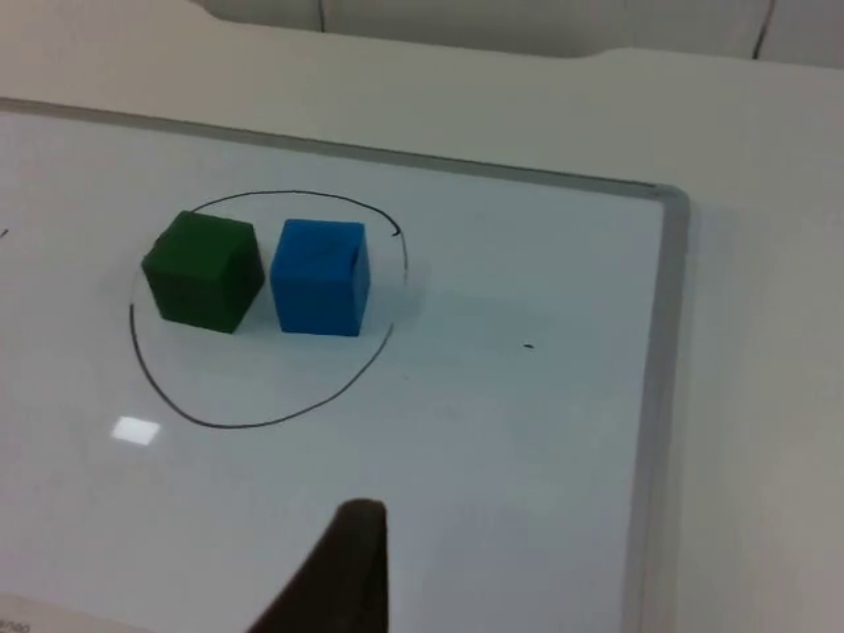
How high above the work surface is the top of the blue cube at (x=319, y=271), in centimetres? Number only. 5.5
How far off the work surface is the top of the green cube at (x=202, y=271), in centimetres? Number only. 5.3
